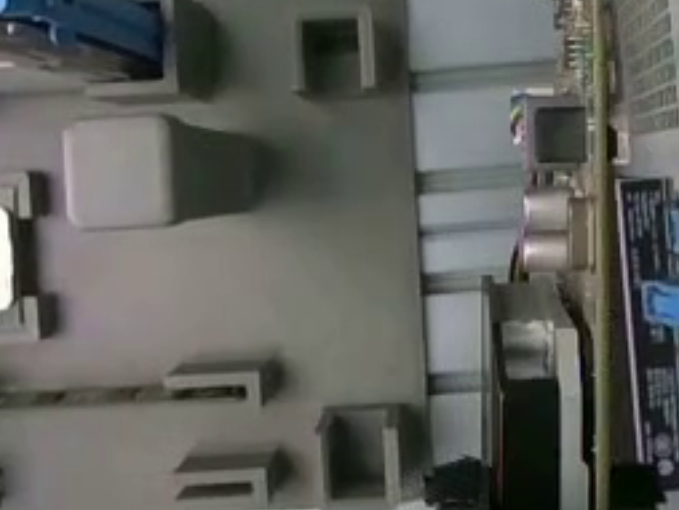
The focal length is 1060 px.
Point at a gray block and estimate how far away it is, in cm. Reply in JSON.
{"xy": [134, 169], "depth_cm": 27.0}
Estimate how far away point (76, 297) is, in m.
0.412
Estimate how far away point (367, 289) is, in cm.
41.4
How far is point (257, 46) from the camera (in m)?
0.412
